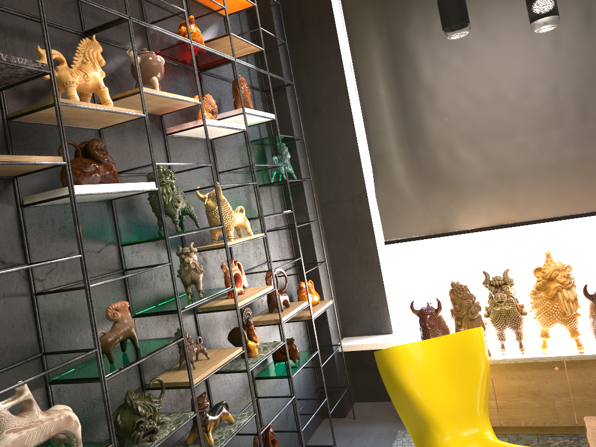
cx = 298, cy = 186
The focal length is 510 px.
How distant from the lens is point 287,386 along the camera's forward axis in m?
3.71

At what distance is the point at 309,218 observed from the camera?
13.8ft

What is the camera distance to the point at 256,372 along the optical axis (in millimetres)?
3351

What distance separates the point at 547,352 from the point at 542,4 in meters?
2.23

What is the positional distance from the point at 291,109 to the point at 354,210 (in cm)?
100

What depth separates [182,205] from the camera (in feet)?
8.37

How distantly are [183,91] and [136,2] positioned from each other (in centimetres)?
56

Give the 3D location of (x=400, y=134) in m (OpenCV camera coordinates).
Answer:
(0.84, -0.43, 4.23)

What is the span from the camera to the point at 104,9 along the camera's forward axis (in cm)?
219

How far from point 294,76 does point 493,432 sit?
306 cm

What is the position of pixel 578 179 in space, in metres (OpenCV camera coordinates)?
(2.04, -0.05, 3.74)

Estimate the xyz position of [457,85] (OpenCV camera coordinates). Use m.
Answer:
(1.24, -0.78, 4.02)

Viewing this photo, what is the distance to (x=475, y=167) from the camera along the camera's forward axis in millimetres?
3986

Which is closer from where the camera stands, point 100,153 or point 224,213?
point 100,153

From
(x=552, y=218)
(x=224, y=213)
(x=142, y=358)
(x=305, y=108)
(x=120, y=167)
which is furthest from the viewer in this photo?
(x=305, y=108)

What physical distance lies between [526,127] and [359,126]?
1340mm

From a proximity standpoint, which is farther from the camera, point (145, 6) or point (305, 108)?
point (305, 108)

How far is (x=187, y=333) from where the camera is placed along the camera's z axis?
2.50 meters

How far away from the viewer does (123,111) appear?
2182 millimetres

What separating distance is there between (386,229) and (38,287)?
289 centimetres

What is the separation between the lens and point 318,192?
4484mm

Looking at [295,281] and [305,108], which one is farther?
[305,108]

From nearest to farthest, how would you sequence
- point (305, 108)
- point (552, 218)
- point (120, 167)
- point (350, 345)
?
point (120, 167) < point (552, 218) < point (350, 345) < point (305, 108)
